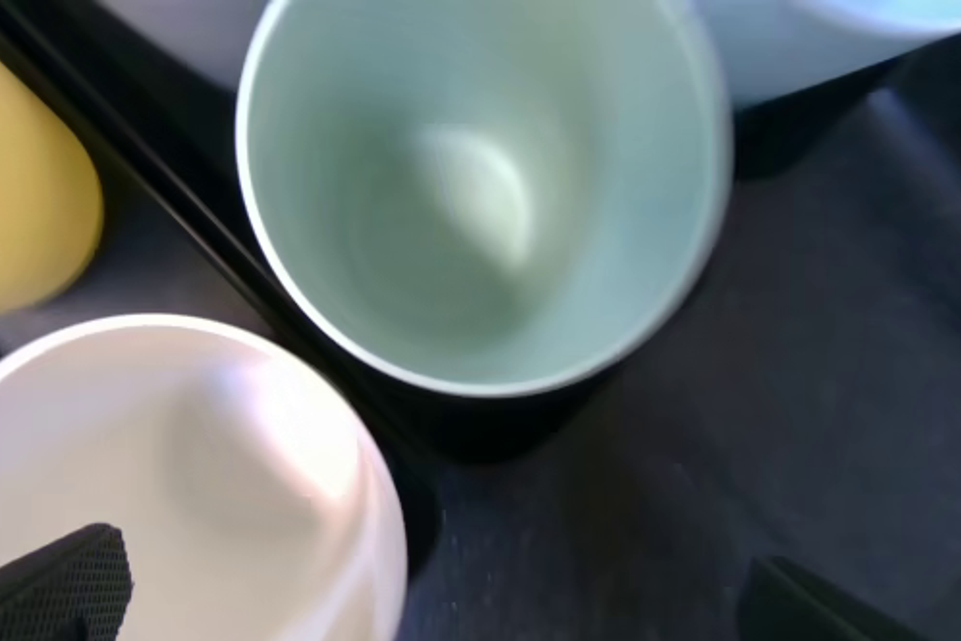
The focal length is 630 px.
claw tip to the green cup at (483, 194) distance: 4.2 inches.
